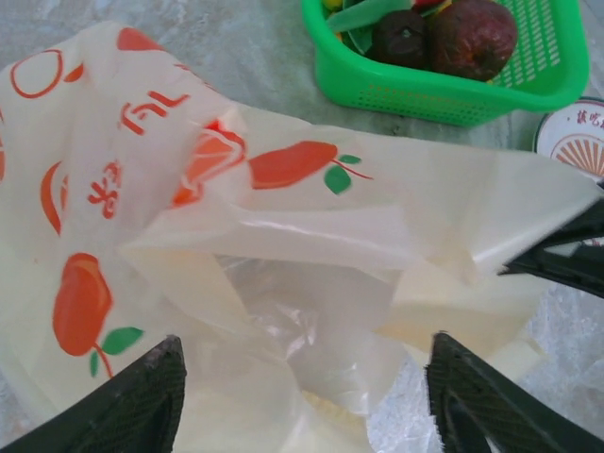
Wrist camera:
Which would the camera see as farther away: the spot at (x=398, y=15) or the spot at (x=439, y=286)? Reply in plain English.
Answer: I'd go with the spot at (x=398, y=15).
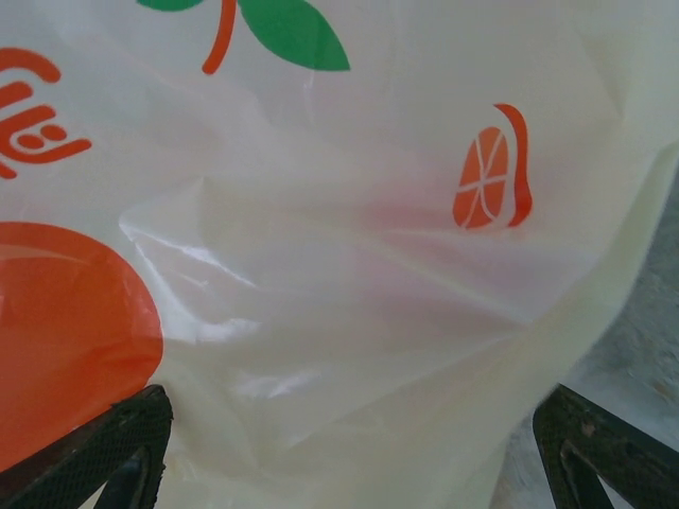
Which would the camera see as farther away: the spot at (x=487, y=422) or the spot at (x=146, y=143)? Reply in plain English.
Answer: I'd go with the spot at (x=146, y=143).
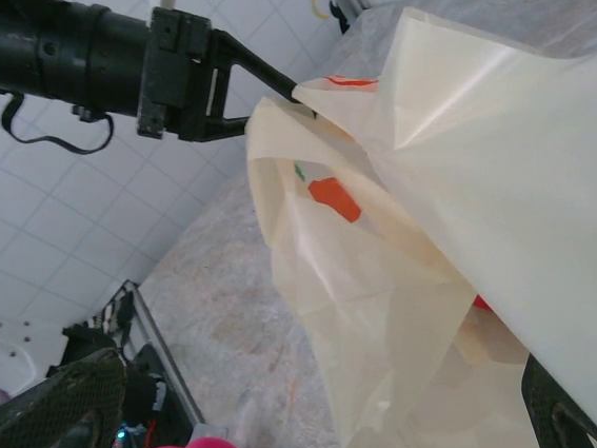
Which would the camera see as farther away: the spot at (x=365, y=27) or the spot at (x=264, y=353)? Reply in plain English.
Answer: I'd go with the spot at (x=365, y=27).
